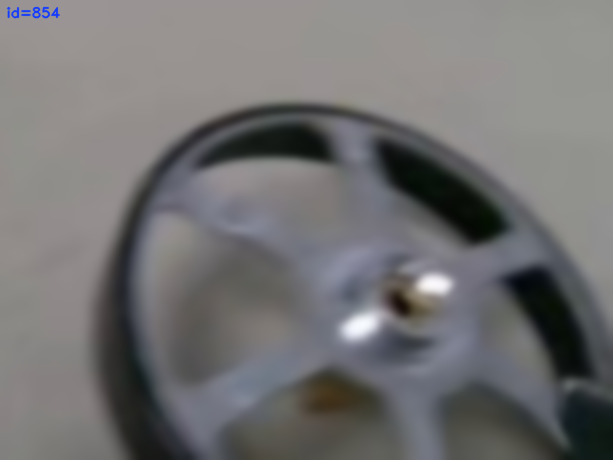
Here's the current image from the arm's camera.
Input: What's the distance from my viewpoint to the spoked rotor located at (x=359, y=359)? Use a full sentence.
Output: Measured from the camera, the spoked rotor located at (x=359, y=359) is 14.0 centimetres away.
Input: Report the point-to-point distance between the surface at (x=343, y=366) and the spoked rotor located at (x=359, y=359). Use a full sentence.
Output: The estimated distance from the spoked rotor located at (x=359, y=359) to the surface at (x=343, y=366) is 0.3 centimetres.
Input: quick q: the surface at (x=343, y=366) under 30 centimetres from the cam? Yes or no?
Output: yes
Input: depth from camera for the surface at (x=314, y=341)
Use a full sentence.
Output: Along the camera's viewing axis, the surface at (x=314, y=341) is 14.2 centimetres out.
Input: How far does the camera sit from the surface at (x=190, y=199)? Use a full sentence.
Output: The range from the camera to the surface at (x=190, y=199) is 14.9 centimetres.
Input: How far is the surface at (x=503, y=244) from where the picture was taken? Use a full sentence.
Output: Looking through the camera, the surface at (x=503, y=244) is about 15.8 centimetres away.
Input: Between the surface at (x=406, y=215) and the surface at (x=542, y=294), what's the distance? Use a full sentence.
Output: The distance separating the surface at (x=406, y=215) and the surface at (x=542, y=294) is roughly 2.7 centimetres.
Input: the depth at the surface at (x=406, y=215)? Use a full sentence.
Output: From the viewpoint of this photo, the surface at (x=406, y=215) is 16.4 centimetres away.
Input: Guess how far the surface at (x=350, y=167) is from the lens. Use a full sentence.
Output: In this image, the depth of the surface at (x=350, y=167) is roughly 15.9 centimetres.
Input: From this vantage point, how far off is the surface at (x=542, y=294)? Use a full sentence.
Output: From the viewpoint of this photo, the surface at (x=542, y=294) is 16.1 centimetres away.
